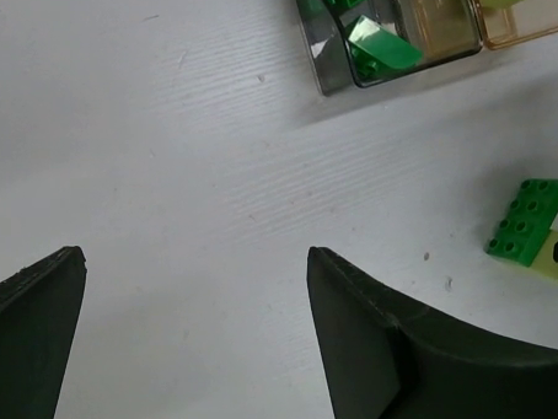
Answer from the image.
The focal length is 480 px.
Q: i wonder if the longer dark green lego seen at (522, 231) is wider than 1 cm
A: yes
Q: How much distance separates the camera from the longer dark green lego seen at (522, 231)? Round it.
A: 32 cm
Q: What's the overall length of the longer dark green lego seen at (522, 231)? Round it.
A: 6 cm
